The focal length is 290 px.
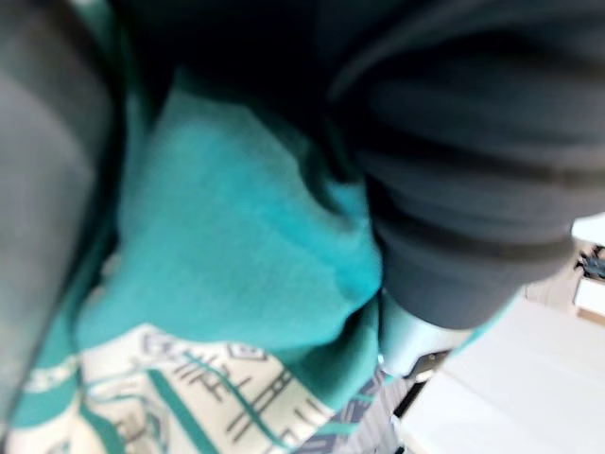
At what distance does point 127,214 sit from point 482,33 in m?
0.10

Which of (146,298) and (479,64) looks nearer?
(479,64)

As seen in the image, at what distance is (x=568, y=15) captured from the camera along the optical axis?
0.190ft

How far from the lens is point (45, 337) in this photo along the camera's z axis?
8.7cm

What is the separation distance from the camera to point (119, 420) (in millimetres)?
104

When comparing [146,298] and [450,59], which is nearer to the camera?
[450,59]

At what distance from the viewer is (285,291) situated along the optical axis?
90mm

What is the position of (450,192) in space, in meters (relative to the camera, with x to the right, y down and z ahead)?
(0.038, -0.012, 0.077)

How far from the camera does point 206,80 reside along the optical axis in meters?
0.08

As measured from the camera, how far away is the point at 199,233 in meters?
0.09

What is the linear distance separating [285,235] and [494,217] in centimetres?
6.1

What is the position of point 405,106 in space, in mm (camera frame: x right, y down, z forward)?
(25, -34, 75)

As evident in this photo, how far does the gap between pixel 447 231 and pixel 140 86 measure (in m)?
0.10

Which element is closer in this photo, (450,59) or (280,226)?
(450,59)

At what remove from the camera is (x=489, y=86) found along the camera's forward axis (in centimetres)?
6.4

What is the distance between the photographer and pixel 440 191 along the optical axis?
0.256ft

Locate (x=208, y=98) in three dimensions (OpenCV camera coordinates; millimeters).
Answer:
(-27, -36, 75)

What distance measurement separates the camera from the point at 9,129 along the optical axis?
0.07 m

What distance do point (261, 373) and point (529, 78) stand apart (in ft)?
0.37

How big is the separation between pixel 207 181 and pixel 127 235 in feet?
0.09
